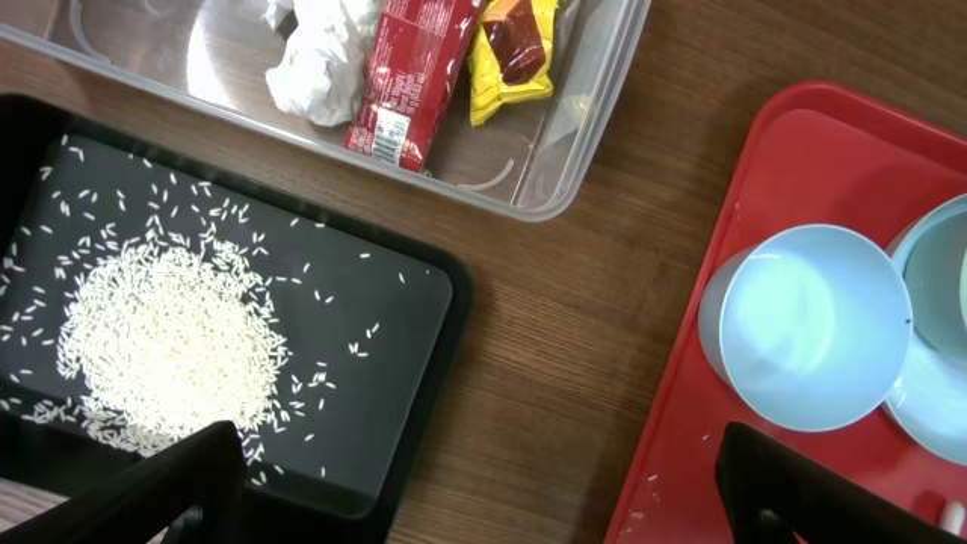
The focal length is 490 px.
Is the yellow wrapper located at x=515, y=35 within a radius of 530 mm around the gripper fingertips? Yes
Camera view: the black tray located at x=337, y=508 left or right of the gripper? Left
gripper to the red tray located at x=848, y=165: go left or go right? Right
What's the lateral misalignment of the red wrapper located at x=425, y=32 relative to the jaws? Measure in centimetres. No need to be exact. 3 cm to the left
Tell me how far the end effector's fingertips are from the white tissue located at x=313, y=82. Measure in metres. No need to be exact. ~0.21 m
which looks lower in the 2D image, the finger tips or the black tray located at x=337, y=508 The black tray located at x=337, y=508
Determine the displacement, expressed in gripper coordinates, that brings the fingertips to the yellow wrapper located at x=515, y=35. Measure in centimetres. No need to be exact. 2 cm to the right / 7 cm up / 22 cm forward
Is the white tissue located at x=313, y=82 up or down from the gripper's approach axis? Up
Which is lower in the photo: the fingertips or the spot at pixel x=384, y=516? The spot at pixel x=384, y=516
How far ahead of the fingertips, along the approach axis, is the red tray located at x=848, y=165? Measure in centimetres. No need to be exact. ~26 cm
